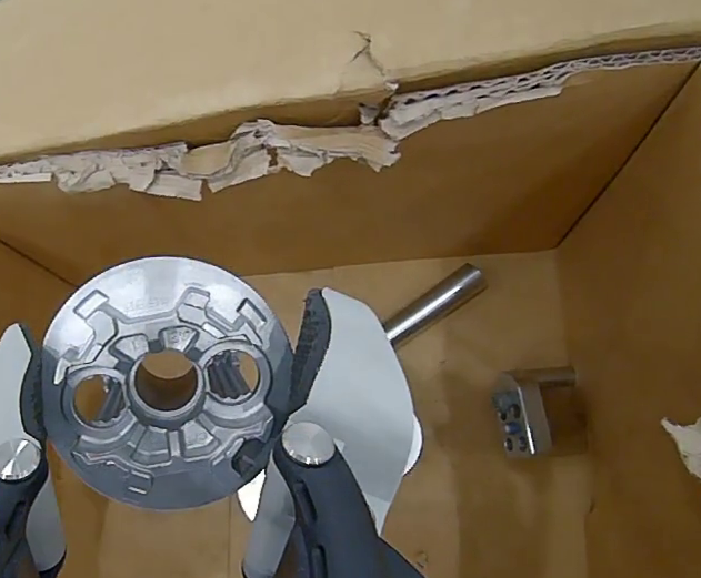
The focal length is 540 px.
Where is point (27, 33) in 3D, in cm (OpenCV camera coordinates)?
(-14.6, -12.1, 21.7)

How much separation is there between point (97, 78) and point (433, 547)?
0.912ft

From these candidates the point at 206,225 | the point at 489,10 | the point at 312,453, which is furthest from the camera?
the point at 206,225

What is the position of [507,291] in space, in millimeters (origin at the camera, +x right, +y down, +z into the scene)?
(82, 2, 326)

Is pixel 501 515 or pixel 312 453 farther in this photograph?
pixel 501 515

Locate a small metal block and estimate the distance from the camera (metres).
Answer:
[521, 415], 0.284 metres

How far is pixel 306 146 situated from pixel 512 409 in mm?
172

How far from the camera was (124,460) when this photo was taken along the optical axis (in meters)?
0.111

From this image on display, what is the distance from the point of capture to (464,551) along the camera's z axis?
28.6cm

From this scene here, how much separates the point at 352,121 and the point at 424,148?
3.0cm

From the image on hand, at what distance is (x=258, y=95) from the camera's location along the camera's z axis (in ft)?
0.615

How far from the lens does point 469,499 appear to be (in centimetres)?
29.4

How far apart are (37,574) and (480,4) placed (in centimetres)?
20.4

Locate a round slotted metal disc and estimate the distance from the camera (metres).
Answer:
[163, 397], 0.115 metres

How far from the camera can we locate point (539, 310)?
32.2 centimetres

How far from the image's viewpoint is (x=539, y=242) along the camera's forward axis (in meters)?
0.322

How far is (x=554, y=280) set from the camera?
1.071 ft

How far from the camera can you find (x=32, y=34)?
217 mm

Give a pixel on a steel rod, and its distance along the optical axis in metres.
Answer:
(433,303), 0.313 metres

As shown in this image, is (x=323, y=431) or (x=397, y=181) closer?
(x=323, y=431)
